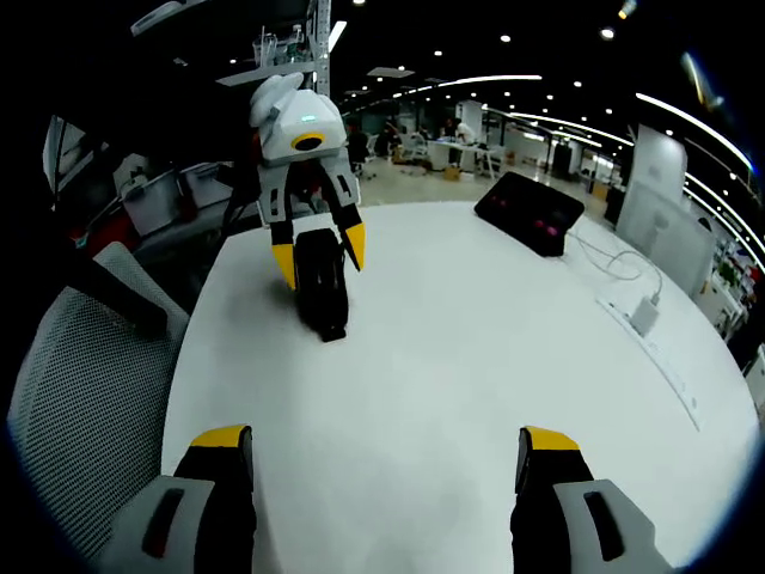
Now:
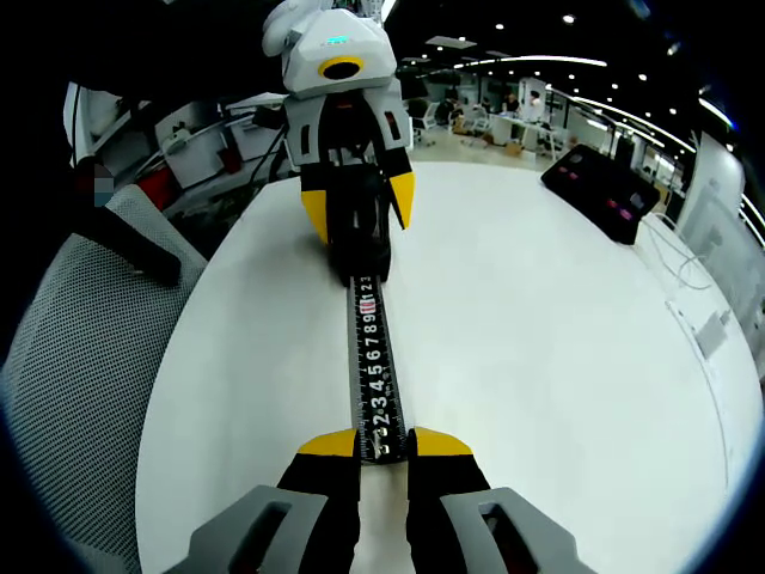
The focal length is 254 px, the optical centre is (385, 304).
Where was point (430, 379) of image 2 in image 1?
[396, 388]
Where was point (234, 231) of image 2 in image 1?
[209, 283]
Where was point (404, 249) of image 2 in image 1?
[359, 291]
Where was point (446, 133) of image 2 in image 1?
[386, 164]
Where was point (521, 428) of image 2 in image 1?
[471, 413]
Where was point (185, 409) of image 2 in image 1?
hidden
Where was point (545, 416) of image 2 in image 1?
[489, 402]
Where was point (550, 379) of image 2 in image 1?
[488, 376]
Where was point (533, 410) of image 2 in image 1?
[478, 399]
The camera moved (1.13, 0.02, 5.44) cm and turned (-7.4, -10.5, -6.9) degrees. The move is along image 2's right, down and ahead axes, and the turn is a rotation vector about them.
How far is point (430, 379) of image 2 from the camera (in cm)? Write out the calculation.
Same point in image 1: (396, 388)
Lens distortion: small
Without the rotation = (396, 388) rotated by (7.4, 10.5, 6.9) degrees = (434, 358)
Shift in y = 358 - 379 = -21 px
Pixels from centre = 358 - 304 = 54 px
Depth = (focal length · move down - pixels from centre · move ahead) / shift = (254 · 0.02 - 54 · 5.44) / (-21) = (5.08 - 293.76) / (-21) = -288.68 / (-21) = 13.7 cm
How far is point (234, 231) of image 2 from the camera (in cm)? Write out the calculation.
Same point in image 1: (209, 283)
Lens distortion: too large to triangulate
Depth ≈ 31.6 cm
